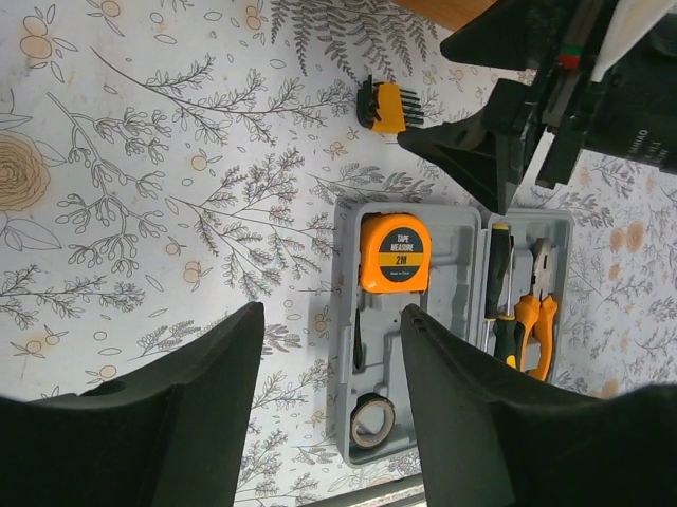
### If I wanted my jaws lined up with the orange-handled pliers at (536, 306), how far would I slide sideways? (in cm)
Right: 18.8 cm

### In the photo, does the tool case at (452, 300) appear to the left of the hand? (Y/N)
N

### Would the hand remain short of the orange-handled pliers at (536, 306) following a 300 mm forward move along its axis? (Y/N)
N

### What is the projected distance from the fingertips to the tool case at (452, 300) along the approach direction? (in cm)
11.5 cm

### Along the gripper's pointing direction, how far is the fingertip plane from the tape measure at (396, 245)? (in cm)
11.5 cm

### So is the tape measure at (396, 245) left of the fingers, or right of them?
Right

